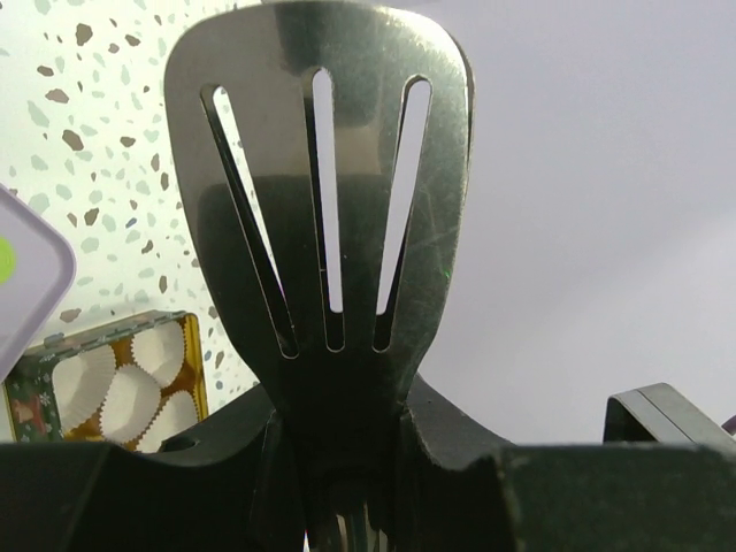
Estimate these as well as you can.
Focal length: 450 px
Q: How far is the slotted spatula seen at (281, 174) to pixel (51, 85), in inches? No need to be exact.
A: 17in
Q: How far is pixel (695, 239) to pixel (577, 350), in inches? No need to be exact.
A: 9in
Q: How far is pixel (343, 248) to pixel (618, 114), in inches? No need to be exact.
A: 28in
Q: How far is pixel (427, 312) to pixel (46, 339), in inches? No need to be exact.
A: 17in
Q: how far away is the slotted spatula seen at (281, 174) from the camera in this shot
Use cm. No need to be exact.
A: 7cm
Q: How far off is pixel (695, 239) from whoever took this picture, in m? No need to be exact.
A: 0.62m
